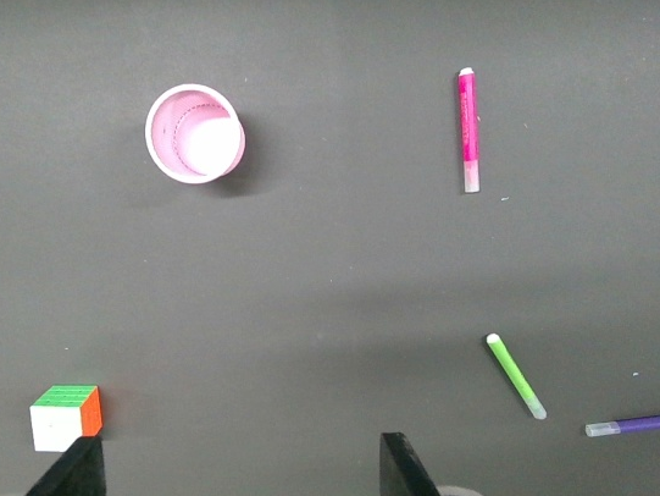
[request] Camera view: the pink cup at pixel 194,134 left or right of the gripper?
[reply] left
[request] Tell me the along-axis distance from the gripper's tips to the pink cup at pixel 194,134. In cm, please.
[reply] 39.1 centimetres
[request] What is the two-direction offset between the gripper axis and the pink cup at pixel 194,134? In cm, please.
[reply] 8.0 centimetres to the left, 20.0 centimetres up
